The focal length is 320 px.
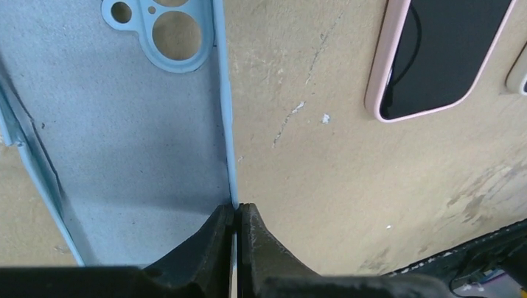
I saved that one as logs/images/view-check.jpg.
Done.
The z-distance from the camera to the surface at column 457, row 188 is 305 millimetres.
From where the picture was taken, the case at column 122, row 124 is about 131 millimetres away.
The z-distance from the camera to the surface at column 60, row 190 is 137 millimetres.
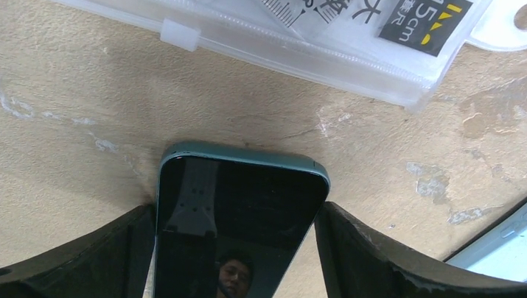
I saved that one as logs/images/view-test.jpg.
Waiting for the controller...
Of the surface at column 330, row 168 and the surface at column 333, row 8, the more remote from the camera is the surface at column 330, row 168.
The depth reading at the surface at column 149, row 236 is 130 millimetres.
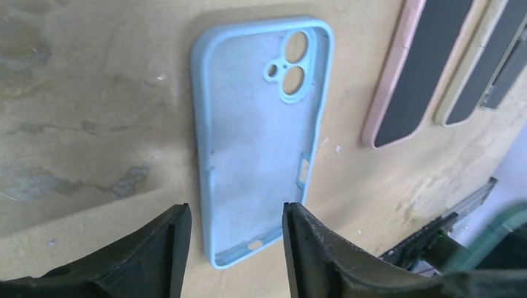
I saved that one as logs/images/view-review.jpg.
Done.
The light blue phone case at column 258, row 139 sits 181 millimetres from the camera.
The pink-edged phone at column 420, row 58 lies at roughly 227 millimetres from the camera.
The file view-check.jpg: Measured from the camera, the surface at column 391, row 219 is 288 millimetres away.
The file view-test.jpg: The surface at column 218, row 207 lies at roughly 135 millimetres from the camera.
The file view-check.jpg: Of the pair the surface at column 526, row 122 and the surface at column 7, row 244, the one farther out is the surface at column 526, row 122.
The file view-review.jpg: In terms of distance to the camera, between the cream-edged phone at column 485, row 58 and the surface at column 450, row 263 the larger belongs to the surface at column 450, row 263.
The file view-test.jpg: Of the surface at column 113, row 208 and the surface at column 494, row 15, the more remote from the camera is the surface at column 113, row 208.
